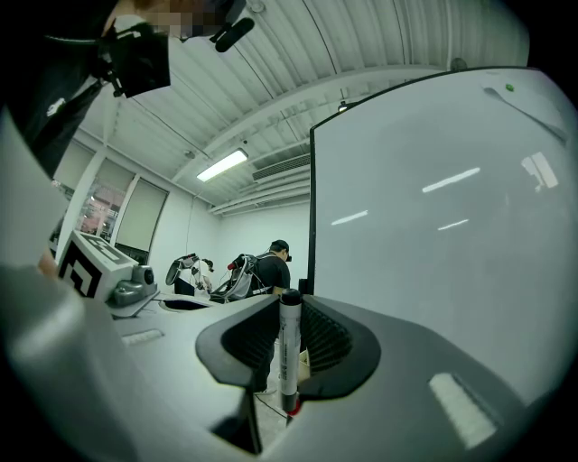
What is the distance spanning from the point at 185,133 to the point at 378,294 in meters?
2.737

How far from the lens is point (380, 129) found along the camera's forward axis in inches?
10.63

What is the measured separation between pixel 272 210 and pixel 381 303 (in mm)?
2820

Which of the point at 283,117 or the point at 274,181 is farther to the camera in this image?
the point at 274,181

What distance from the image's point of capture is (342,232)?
28.9cm

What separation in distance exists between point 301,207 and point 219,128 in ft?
6.187

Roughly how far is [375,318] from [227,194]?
360.1 cm

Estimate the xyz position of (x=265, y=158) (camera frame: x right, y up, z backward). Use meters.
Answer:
(-0.414, 1.162, -2.043)

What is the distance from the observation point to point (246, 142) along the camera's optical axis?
1730 millimetres

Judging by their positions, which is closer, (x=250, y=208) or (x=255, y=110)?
(x=255, y=110)

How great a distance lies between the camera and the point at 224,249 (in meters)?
3.269

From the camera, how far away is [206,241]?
3.251 meters

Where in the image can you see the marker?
[290,353]

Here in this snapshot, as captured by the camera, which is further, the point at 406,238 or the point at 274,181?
the point at 274,181

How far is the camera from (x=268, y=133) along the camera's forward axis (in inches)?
63.19

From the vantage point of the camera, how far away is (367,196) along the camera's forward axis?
0.882ft

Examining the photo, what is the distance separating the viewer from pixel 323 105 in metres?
1.150

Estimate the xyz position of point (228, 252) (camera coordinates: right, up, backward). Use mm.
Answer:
(-1521, -550, -3172)
